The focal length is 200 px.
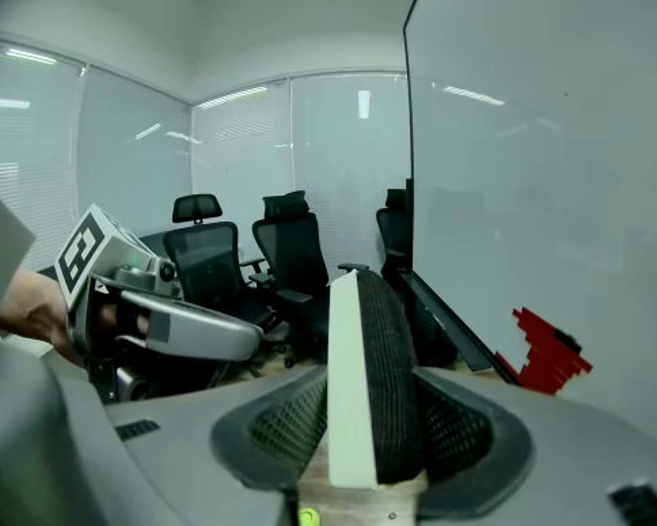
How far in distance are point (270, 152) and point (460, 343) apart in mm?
1701

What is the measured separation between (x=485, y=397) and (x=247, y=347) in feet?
0.452

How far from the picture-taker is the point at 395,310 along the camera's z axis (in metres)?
0.105

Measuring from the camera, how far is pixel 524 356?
0.159 meters

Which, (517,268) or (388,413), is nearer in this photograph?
(388,413)

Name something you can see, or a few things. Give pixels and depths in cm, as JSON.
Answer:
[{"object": "eraser", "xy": [350, 329], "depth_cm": 10.2}]

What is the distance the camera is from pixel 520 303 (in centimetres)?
17.3

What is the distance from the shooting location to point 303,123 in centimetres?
139.6

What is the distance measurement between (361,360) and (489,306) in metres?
0.262

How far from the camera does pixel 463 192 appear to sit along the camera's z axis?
0.291 metres

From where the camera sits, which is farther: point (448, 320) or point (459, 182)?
point (448, 320)

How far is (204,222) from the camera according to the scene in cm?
124.4

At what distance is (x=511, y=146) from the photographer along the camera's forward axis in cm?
16.6

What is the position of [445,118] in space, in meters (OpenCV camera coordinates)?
(0.220, -0.292, 0.314)

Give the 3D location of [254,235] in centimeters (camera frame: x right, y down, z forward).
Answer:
(-37.8, -13.7, 104.0)

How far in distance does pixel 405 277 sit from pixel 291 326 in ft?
2.123

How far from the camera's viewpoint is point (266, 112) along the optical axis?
1400 millimetres

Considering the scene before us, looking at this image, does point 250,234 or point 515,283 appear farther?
point 250,234
